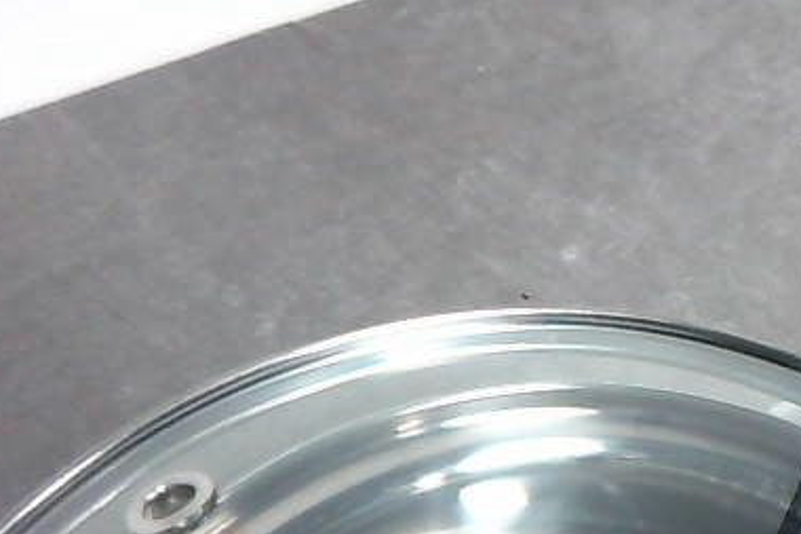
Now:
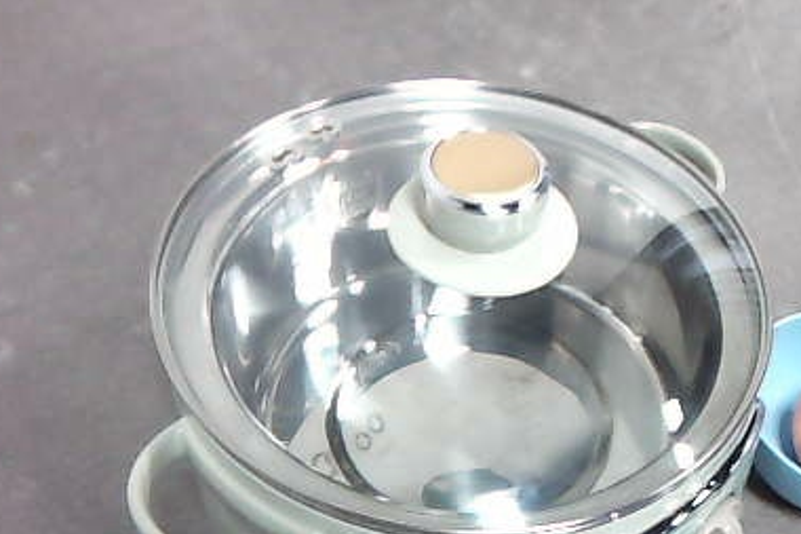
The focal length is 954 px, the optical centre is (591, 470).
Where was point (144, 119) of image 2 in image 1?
[34, 385]
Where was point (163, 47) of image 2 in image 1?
[64, 270]
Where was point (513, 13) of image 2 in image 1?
[539, 173]
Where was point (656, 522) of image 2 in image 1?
out of view
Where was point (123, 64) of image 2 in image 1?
[7, 302]
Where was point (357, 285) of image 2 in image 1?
out of view
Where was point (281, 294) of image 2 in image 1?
out of view
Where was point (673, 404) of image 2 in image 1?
out of view
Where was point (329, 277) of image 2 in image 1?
out of view
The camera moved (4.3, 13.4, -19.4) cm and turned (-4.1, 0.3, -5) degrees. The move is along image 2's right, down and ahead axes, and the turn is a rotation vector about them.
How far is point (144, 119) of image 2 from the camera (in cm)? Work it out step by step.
Same point in image 1: (34, 385)
Lens distortion: small
Without the rotation = (34, 385) rotated by (4.1, -0.3, 5) degrees = (34, 266)
Shift in y = 266 - 119 = 147 px
Pixels from centre = 266 - 470 = -204 px
Depth = (focal length * move down - pixels from centre * move ahead) / shift = (954 * 13.4 - (-204) * (-19.4)) / 147 = (12783.6 - 3957.6) / 147 = 8826 / 147 = 60.0 cm
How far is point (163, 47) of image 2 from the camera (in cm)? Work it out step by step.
Same point in image 1: (64, 270)
Lens distortion: small
Without the rotation = (64, 270) rotated by (4.1, -0.3, 5) degrees = (70, 150)
Shift in y = 150 - 47 = 103 px
Pixels from centre = 150 - 470 = -320 px
Depth = (focal length * move down - pixels from centre * move ahead) / shift = (954 * 13.4 - (-320) * (-19.4)) / 103 = (12783.6 - 6208) / 103 = 6575.6 / 103 = 63.8 cm
